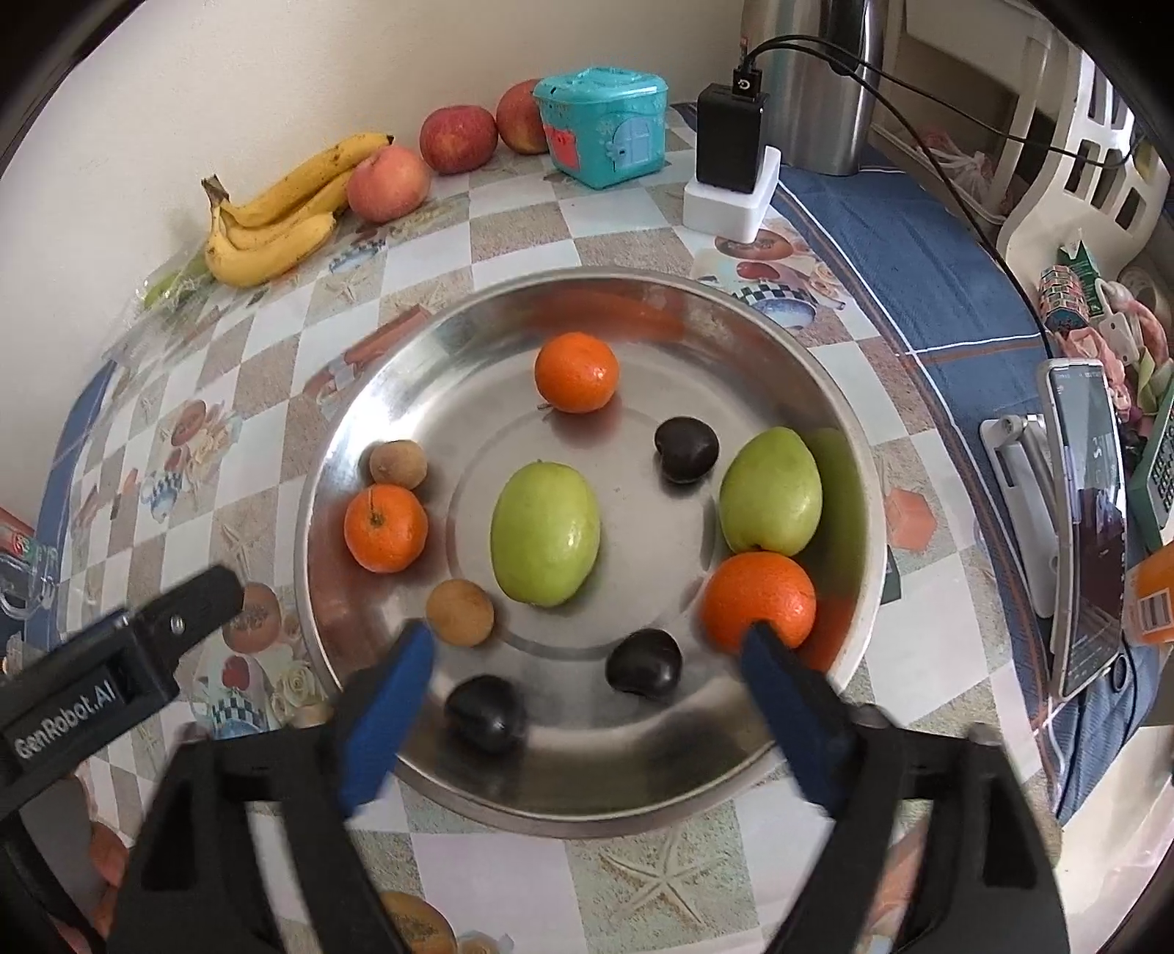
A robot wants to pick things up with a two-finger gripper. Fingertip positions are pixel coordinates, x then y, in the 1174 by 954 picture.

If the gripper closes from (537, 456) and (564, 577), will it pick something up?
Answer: No

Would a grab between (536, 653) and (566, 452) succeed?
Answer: Yes

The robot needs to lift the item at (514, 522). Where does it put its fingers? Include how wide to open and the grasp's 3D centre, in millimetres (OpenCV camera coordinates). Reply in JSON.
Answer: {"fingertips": [[480, 546], [631, 547]], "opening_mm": 59, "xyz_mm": [-12, 16, 170]}

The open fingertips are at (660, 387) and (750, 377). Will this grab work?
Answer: No

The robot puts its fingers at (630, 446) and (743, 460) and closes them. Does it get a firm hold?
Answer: Yes

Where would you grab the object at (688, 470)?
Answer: [[629, 446], [742, 467]]

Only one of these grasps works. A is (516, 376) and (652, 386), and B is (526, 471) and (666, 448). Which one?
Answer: A

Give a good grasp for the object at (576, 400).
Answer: [[517, 404], [643, 376]]

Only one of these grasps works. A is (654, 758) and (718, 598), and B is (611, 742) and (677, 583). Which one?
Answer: B

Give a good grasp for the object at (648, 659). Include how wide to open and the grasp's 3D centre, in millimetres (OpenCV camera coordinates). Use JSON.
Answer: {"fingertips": [[587, 637], [704, 688]], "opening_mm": 47, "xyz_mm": [22, 57, 154]}

